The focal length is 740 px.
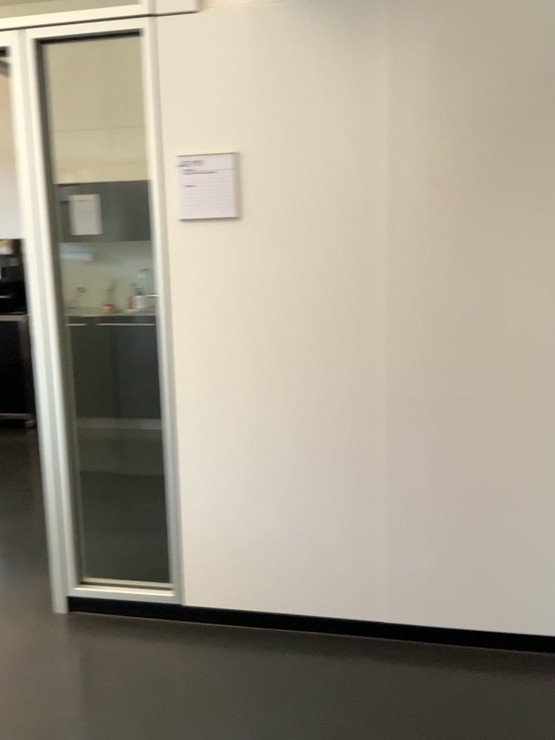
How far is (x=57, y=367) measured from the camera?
2.68 metres

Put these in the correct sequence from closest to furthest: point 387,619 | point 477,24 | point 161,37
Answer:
point 477,24
point 161,37
point 387,619

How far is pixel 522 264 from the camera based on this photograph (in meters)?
2.32

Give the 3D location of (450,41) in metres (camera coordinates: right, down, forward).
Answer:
(0.53, -1.00, 2.25)

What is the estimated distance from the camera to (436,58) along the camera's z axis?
2266 millimetres

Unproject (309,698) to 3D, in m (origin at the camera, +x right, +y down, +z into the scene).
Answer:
(0.10, 1.02, 2.31)

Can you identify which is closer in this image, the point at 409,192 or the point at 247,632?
the point at 409,192

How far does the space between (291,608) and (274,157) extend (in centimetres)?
159

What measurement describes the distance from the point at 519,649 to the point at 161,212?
75.4 inches

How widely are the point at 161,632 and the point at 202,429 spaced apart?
2.52 feet

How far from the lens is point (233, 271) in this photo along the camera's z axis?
2.51 m

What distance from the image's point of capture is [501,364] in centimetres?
239

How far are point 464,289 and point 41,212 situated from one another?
1.46 meters

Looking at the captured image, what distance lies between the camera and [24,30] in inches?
99.0

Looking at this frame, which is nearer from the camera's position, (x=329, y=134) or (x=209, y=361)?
(x=329, y=134)

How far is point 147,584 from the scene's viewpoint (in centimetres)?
283

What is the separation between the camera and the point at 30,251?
2625 millimetres

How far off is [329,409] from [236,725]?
3.36ft

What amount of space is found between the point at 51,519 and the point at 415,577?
1.35 metres

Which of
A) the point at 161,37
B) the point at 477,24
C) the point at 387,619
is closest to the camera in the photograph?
the point at 477,24

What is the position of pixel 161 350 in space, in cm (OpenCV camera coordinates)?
(-41, -7, 262)

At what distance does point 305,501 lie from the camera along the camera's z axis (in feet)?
8.54
